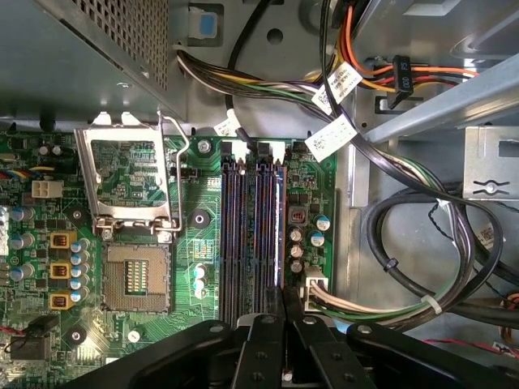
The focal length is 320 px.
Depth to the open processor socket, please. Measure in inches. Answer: Estimated at 7.6 in.
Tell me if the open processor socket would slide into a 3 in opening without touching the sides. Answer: Yep
